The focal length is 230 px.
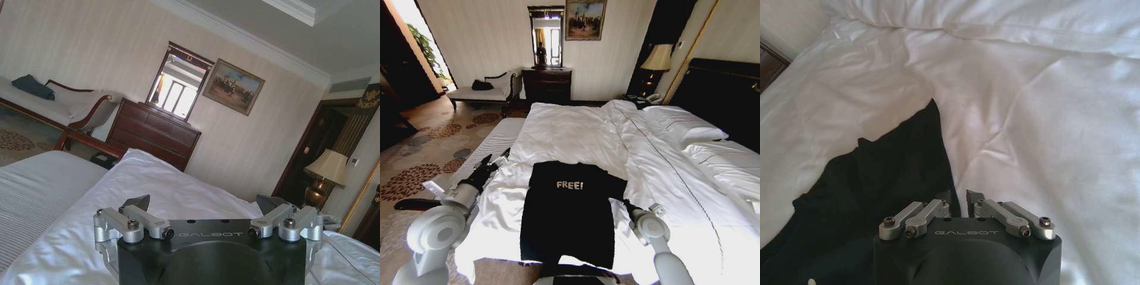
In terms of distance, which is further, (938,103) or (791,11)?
(791,11)

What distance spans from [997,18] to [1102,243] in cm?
28.8

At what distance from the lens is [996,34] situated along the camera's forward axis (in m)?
0.331

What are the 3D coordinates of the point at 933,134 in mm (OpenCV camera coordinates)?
(-18, -13, 303)

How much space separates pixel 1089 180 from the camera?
7.43 inches

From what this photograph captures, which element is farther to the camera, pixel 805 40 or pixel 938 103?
pixel 805 40

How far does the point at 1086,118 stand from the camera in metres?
0.213

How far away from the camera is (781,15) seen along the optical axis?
2638mm

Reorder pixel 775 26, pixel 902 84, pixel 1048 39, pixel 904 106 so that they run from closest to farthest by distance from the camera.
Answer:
pixel 1048 39
pixel 904 106
pixel 902 84
pixel 775 26

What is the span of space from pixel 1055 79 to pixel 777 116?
3.000ft

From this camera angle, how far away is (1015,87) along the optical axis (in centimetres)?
27.2

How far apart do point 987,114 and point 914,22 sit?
33.6 centimetres

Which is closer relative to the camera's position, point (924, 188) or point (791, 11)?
point (924, 188)

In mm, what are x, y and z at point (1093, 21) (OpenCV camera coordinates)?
(146, -124, 233)

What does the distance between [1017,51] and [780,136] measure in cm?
71.6

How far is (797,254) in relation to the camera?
0.382 metres

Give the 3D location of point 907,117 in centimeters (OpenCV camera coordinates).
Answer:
(-6.2, -4.2, 36.2)

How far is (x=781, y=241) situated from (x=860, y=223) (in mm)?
224

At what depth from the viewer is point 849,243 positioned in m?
0.324

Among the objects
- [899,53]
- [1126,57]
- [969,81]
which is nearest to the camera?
[1126,57]

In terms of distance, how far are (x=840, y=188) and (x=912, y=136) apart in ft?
0.563

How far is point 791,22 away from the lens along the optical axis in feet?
8.918

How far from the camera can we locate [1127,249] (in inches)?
6.34
